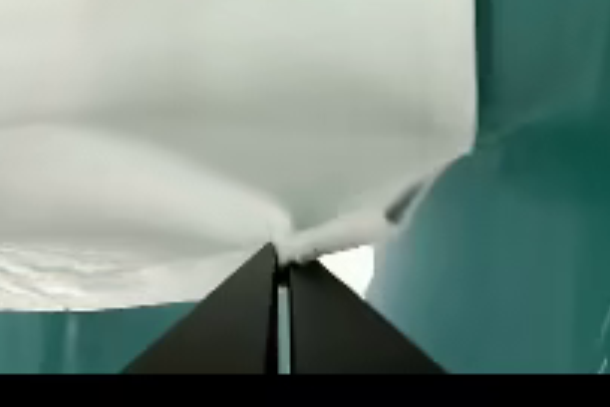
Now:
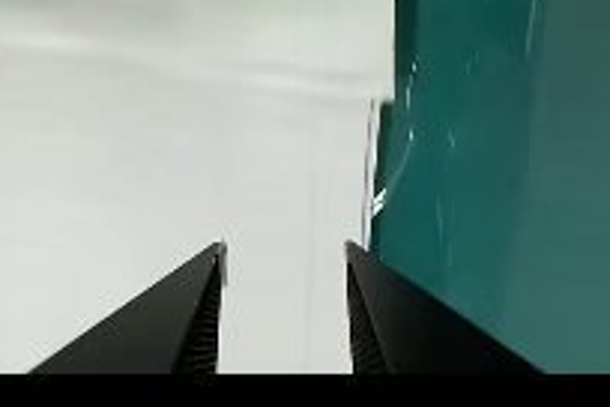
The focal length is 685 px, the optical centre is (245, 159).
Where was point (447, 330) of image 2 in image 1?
on the gripper
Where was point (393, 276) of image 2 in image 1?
on the gripper
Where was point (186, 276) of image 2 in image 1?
on the gripper
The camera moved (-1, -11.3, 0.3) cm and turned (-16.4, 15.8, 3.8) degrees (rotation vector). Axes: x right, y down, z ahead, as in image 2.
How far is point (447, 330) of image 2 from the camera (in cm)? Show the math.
Same point in image 1: it moves with the camera, so can't triangulate
Depth ≈ 12.2 cm
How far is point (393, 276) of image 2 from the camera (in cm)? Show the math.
Same point in image 1: it moves with the camera, so can't triangulate
Depth ≈ 14.8 cm
